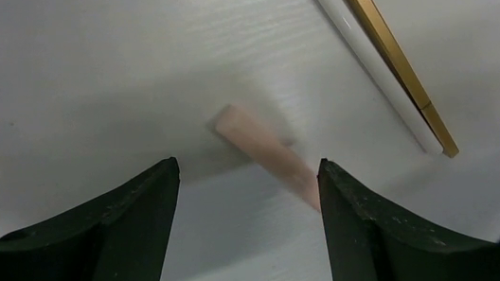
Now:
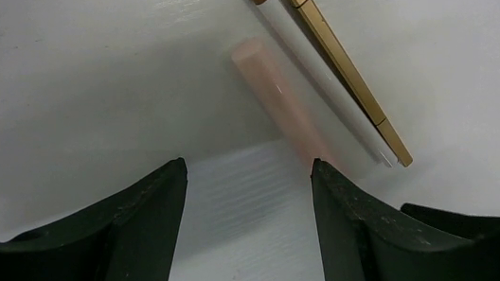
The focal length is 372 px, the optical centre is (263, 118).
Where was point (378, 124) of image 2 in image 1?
[422, 108]
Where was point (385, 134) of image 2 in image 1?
[431, 121]
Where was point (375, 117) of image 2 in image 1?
[419, 101]
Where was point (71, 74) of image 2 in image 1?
[133, 37]
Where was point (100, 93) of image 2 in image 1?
[158, 57]
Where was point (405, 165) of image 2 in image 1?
[451, 155]
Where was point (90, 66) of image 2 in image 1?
[150, 31]
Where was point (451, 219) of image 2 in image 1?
moved
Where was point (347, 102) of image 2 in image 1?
[390, 82]
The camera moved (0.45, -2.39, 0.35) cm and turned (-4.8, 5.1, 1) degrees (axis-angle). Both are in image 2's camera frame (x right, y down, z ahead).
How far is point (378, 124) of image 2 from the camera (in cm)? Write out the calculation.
Same point in image 1: (422, 108)
Lens distortion: small
Corrected for the turn = (422, 108) rotated by (4.8, -5.1, -1) degrees = (385, 75)
Disparity in y = 75 - 124 = -49 px
Pixels from centre = 75 - 118 = -43 px
Depth = (focal length * move down - pixels from centre * move ahead) / disparity = (372 * (-2.39) - (-43) * 0.35) / (-49) = (-889.08 - (-15.05)) / (-49) = -874.03 / (-49) = 17.8 cm
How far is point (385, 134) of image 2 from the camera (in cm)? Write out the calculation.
Same point in image 1: (431, 121)
Lens distortion: small
Corrected for the turn = (431, 121) rotated by (4.8, -5.1, -1) degrees = (393, 88)
Disparity in y = 88 - 134 = -46 px
Pixels from centre = 88 - 118 = -30 px
Depth = (focal length * move down - pixels from centre * move ahead) / disparity = (372 * (-2.39) - (-30) * 0.35) / (-46) = (-889.08 - (-10.5)) / (-46) = -878.58 / (-46) = 19.1 cm
